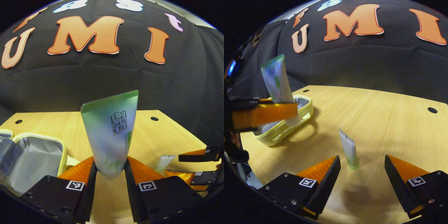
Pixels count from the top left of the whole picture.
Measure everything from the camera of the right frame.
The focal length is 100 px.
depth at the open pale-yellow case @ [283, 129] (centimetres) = 28.5
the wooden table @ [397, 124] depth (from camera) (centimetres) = 29.5
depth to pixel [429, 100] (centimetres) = 37.3
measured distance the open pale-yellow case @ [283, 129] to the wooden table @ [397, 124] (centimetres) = 37.7
